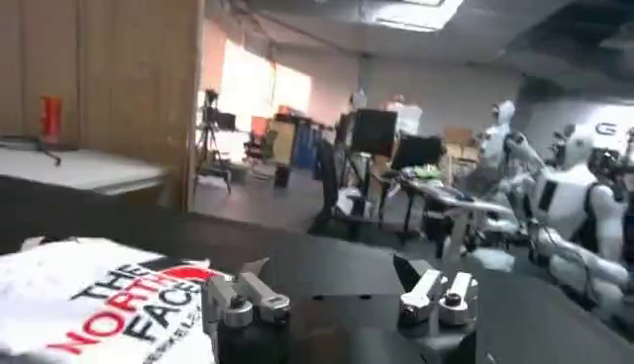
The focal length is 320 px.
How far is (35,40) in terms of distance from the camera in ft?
5.120

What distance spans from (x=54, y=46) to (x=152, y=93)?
0.535 meters

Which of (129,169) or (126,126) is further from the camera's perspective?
(126,126)

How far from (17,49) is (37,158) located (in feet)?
2.831

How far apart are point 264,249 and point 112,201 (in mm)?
428

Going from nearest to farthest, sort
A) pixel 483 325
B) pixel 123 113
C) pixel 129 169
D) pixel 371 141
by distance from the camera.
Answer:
1. pixel 483 325
2. pixel 129 169
3. pixel 123 113
4. pixel 371 141

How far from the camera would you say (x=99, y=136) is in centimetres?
162.2

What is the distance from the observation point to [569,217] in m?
1.604

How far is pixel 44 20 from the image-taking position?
5.067 ft

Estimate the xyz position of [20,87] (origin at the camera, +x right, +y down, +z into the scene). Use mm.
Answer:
(-1491, -496, 1598)

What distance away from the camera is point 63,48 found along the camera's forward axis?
1562mm

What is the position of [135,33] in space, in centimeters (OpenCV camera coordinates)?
(-87.5, -73.2, 152.3)

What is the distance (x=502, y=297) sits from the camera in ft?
1.839

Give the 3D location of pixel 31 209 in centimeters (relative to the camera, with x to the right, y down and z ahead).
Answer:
(-57.8, 4.5, 64.2)

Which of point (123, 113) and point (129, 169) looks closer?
point (129, 169)

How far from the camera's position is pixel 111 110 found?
5.236 feet

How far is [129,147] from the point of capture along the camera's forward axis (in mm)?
1609

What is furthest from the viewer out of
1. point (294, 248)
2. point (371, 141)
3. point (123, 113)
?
point (371, 141)

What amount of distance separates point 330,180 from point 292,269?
4.241 ft

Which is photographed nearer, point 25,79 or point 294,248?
point 294,248

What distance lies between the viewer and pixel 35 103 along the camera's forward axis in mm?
1615

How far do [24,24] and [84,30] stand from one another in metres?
0.294

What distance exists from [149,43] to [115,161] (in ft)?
2.051
